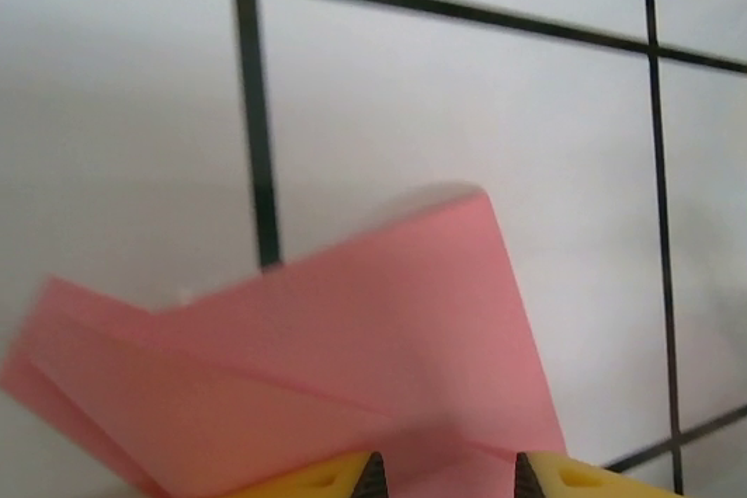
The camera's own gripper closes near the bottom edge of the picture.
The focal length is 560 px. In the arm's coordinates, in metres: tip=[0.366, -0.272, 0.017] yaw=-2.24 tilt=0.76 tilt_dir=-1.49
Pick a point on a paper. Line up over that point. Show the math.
Paper: pixel (344, 342)
Spot straight below the gripper: (420, 462)
Offset right in the picture ~ -0.015 m
Offset up in the picture ~ 0.022 m
Picture right, in the arm's axes = (cos(yaw), sin(yaw)) = (cos(-2.24), sin(-2.24)) = (-0.620, -0.784)
Picture up, in the arm's axes = (-sin(yaw), cos(yaw)) = (0.784, -0.620)
Move = offset right * picture right + offset up * picture up = -0.015 * (-0.620, -0.784) + 0.022 * (0.784, -0.620) = (0.027, -0.002) m
New position = tip + move = (0.366, -0.272) + (0.027, -0.002) = (0.393, -0.274) m
Length of the move = sqrt(0.027**2 + (-0.002)**2) = 0.027 m
Lined up before the move (within 0.02 m)? 0.027 >= 0.02, so no
